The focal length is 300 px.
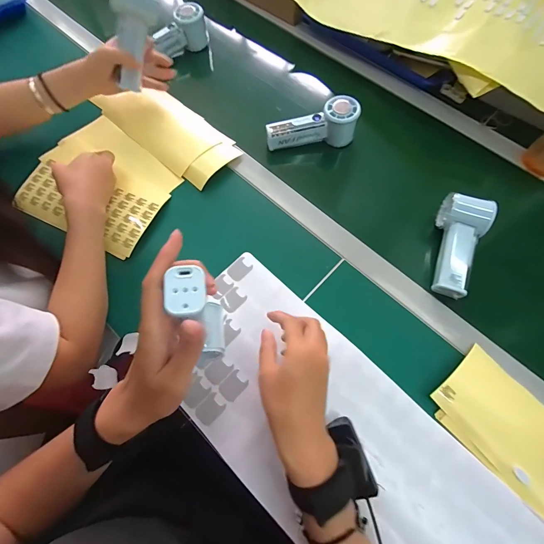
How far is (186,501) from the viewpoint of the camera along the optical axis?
46.3 centimetres

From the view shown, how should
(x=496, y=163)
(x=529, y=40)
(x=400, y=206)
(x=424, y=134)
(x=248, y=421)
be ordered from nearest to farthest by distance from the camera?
(x=248, y=421), (x=529, y=40), (x=496, y=163), (x=424, y=134), (x=400, y=206)

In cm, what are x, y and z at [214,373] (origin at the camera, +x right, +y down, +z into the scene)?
(-7.2, 12.6, 37.7)

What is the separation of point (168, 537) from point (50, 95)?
0.615 metres

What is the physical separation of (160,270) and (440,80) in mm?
634

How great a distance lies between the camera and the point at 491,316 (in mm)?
743

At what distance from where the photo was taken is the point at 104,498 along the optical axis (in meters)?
0.432

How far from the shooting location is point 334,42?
642 mm

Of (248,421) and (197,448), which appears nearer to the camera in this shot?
(248,421)

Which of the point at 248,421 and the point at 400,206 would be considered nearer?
the point at 248,421

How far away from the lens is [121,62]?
469 millimetres

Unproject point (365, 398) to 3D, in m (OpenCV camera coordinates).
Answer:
(0.112, 0.151, 0.365)

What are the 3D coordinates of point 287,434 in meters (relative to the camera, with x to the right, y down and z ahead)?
(0.013, 0.144, 0.270)

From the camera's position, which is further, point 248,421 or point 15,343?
point 248,421

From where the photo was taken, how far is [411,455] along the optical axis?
13.61 inches

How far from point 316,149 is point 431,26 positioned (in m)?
0.264

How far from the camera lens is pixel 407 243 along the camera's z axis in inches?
29.81

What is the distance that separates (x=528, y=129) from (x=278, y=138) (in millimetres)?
440

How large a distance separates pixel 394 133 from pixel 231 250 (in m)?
0.485

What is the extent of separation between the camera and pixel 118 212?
462mm

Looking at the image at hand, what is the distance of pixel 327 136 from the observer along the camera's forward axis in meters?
0.523

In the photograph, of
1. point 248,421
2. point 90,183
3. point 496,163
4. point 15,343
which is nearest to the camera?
point 15,343
